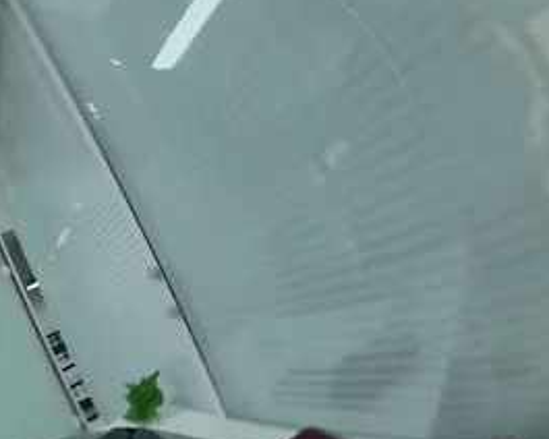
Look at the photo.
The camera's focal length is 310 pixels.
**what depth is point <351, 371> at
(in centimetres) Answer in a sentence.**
In this image, the depth of point <351, 371> is roughly 50.2 centimeters.

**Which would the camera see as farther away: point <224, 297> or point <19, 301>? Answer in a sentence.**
Of point <224, 297> and point <19, 301>, the more remote from the camera is point <19, 301>.

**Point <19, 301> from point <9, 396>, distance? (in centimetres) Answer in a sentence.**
Between point <19, 301> and point <9, 396>, the distance is 88.0 centimeters.

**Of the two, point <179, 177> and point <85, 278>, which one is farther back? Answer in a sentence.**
Of the pair point <179, 177> and point <85, 278>, the one farther out is point <85, 278>.

